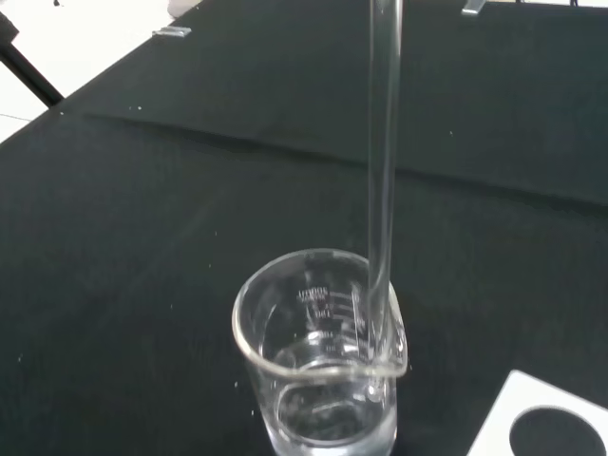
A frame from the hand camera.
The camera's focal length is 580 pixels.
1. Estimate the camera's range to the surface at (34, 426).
32.2 centimetres
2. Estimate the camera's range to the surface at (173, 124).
54.0 centimetres
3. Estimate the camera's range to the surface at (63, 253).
42.5 centimetres
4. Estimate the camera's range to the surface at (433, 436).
29.2 centimetres
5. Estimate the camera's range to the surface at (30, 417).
32.6 centimetres
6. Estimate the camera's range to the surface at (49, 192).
48.3 centimetres
